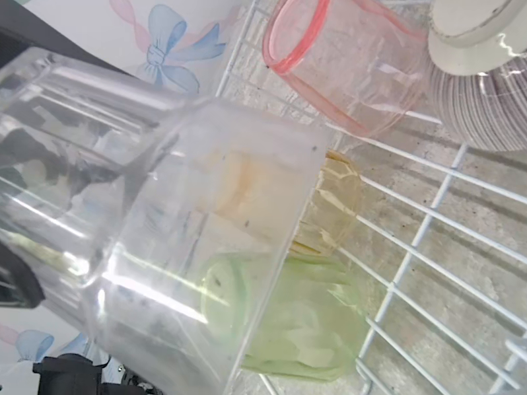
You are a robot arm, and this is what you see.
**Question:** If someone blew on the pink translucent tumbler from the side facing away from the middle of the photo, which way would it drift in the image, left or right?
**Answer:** Left.

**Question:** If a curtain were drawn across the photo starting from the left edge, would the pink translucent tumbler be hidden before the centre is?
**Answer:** No.

